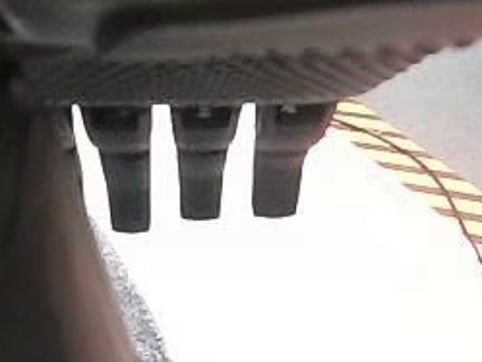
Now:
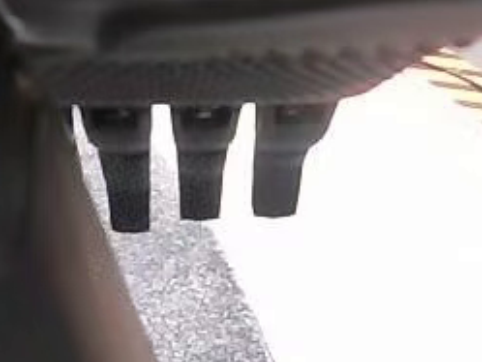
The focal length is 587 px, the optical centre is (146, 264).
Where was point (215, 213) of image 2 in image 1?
on the gripper
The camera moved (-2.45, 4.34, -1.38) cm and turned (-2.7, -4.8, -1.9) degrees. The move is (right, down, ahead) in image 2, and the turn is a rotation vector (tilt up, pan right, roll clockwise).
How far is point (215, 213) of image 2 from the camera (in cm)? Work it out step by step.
Same point in image 1: it moves with the camera, so can't triangulate
Depth by eye ≈ 15.4 cm
